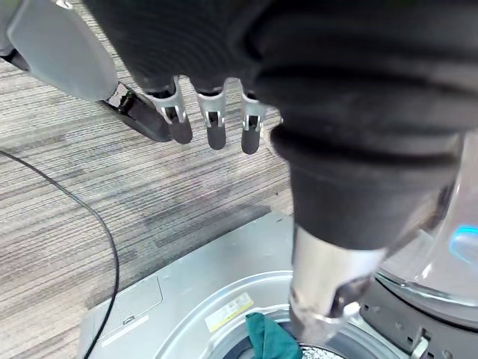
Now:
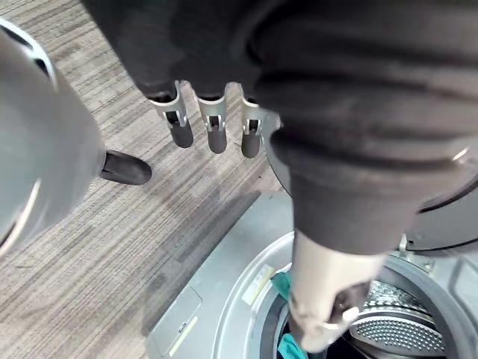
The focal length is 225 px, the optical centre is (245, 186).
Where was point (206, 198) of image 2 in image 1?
[213, 192]
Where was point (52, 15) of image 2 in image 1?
out of view
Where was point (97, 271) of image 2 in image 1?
[67, 220]
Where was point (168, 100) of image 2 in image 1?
on the gripper
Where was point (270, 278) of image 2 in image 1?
[245, 314]
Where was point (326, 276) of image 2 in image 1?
on the gripper
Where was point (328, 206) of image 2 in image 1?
on the gripper
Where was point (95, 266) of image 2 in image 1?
[67, 213]
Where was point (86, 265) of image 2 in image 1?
[58, 209]
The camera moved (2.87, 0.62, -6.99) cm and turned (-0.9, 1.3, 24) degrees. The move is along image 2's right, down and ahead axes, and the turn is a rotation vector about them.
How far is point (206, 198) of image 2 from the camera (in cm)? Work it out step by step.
Match in image 1: (213, 192)
Lens distortion: small
With the camera's turn undone = (213, 192) rotated by (0.9, -1.3, -24) degrees = (212, 202)
Shift in x = 212 - 206 = 6 px, too small to triangulate
Depth ≈ 64.3 cm
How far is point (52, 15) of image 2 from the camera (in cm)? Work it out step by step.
Match in image 1: out of view, so can't triangulate
Depth ≈ 43.1 cm
